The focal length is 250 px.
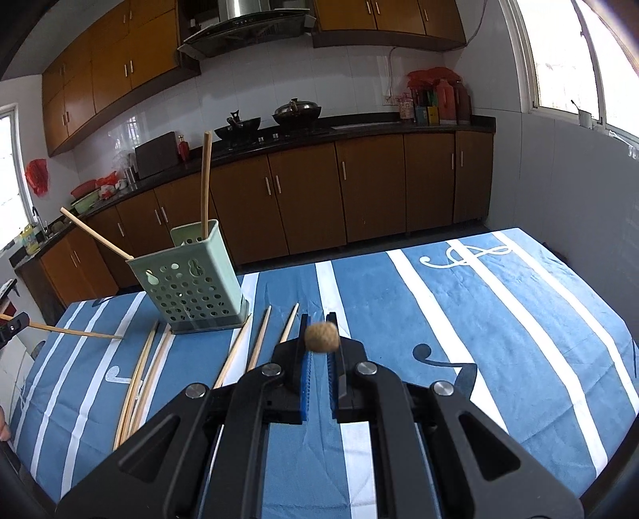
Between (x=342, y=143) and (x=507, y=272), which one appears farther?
(x=342, y=143)

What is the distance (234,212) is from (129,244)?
35.02 inches

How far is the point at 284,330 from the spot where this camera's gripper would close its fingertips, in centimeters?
20.5

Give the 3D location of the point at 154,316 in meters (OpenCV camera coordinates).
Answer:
(-0.302, 0.105, 0.370)

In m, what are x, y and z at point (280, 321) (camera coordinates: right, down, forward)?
(-0.054, 0.087, 0.334)

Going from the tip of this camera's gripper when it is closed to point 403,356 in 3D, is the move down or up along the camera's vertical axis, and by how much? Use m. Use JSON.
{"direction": "down", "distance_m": 0.075}

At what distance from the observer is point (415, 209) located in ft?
5.018

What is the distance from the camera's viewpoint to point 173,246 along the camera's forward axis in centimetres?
147.0

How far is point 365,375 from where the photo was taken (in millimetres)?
75

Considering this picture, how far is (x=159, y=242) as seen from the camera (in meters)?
1.436

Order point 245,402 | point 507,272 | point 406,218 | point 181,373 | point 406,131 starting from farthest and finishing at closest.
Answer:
point 406,218 > point 406,131 > point 507,272 > point 181,373 > point 245,402

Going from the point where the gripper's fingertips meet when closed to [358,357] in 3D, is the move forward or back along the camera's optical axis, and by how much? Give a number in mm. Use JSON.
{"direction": "back", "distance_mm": 40}

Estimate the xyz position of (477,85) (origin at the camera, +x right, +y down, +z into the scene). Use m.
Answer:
(1.180, -1.295, 1.195)

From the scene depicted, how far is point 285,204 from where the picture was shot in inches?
56.36

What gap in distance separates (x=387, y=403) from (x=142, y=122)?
2.387 m

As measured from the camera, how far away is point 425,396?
2.68 inches

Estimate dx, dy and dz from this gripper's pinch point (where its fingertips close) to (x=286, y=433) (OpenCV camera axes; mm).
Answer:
(-33, 134, 67)

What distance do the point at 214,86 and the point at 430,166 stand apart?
1684mm

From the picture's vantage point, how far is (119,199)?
123.3cm

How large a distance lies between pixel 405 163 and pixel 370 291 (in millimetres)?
1262

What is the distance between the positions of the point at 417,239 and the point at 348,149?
79.1cm

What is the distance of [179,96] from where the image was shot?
1.415m

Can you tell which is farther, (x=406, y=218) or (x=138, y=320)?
(x=406, y=218)

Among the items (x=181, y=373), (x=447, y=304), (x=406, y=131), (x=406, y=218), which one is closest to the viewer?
(x=181, y=373)

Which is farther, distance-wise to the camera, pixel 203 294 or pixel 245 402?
pixel 203 294

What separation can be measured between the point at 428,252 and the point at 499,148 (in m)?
1.548

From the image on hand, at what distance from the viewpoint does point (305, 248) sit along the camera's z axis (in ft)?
5.276
